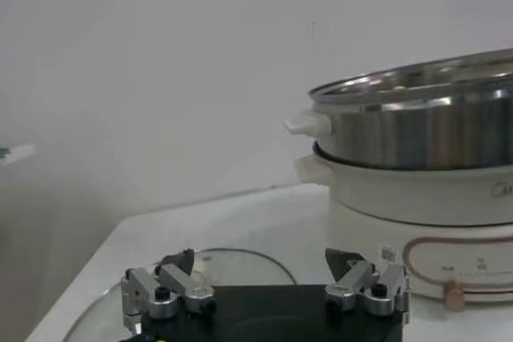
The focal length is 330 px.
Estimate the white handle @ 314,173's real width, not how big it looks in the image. 3.3 cm
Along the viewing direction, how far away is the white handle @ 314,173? 39.8 cm
